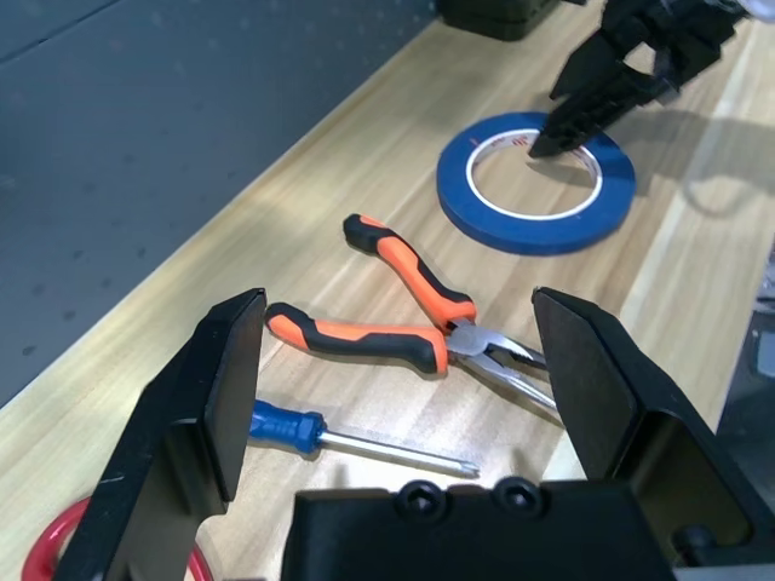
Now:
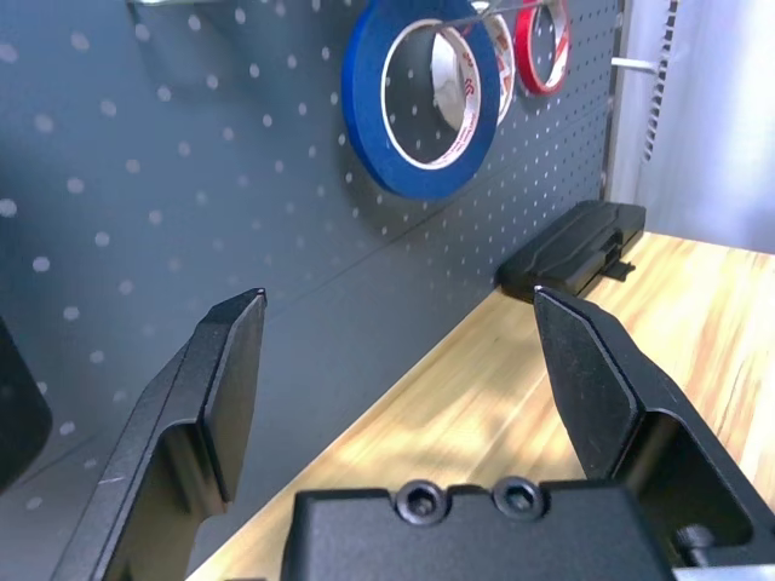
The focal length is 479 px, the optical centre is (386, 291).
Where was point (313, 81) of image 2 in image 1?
out of view
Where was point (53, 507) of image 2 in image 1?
out of view
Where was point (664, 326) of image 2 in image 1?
hidden
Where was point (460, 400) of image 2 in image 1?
[394, 135]
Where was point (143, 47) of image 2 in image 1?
out of view
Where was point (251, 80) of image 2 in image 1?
out of view
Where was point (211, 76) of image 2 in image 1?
out of view
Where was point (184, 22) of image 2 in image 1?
out of view
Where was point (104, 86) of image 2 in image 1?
out of view
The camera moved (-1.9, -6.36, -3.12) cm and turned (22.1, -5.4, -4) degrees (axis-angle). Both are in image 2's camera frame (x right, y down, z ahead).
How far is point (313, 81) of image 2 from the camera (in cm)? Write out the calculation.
In image 1: out of view, so can't triangulate
Depth: about 27.0 cm
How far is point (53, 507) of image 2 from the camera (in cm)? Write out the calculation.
In image 1: out of view, so can't triangulate
Depth: about 21.2 cm
